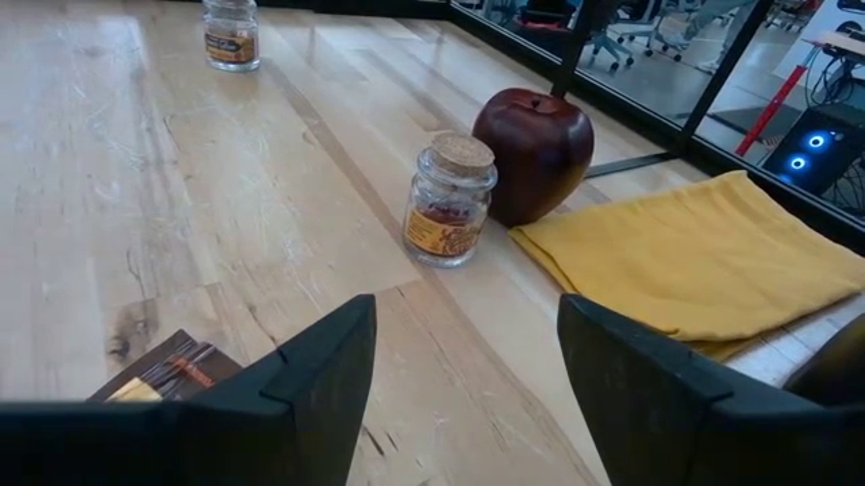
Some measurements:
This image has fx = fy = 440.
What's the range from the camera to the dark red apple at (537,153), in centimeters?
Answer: Approx. 22.3 cm
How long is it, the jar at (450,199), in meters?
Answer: Approx. 0.066 m
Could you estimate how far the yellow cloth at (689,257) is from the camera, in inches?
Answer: Approx. 10.6 in
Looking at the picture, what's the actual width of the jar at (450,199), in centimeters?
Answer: Approx. 3.9 cm
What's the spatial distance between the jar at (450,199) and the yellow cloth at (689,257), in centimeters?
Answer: Approx. 16.8 cm
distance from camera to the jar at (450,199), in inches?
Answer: Approx. 8.0 in
